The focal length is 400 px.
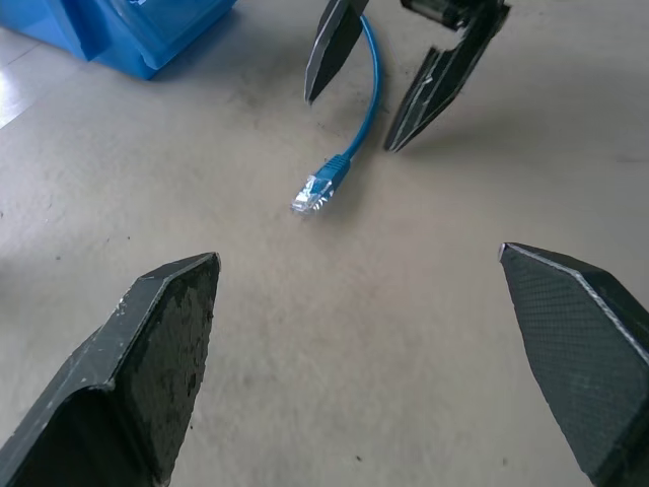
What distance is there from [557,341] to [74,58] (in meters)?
0.286

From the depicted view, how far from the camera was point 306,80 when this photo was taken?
7.98 inches

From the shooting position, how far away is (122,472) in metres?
0.060

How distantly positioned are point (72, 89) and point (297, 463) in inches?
8.99

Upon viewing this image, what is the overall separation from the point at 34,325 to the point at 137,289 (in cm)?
10.9

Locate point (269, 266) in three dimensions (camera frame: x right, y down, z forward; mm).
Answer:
(-23, 9, 162)

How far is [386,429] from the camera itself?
0.129m

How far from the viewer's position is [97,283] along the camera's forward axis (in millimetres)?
158

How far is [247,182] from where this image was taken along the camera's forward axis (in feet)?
0.612

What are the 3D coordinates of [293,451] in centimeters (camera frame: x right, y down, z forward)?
(-1.0, 6.6, 12.6)

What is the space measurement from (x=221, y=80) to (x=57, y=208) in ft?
0.362

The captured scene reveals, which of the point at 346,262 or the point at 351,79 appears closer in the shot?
the point at 346,262

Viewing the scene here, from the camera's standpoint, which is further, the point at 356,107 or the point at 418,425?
the point at 356,107

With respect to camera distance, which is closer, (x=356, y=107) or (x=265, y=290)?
(x=265, y=290)

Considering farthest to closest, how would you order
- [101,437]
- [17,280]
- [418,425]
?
[17,280] → [418,425] → [101,437]

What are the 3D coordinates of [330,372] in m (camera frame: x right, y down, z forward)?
(0.002, 0.045, 0.139)

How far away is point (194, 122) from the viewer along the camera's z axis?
20.8cm

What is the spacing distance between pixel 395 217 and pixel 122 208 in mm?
122

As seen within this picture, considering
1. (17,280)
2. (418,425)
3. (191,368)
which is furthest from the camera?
(17,280)

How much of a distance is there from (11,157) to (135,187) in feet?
0.229

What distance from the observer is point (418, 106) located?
0.587ft

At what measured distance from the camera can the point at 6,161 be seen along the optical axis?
194 millimetres

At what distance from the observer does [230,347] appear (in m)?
0.144
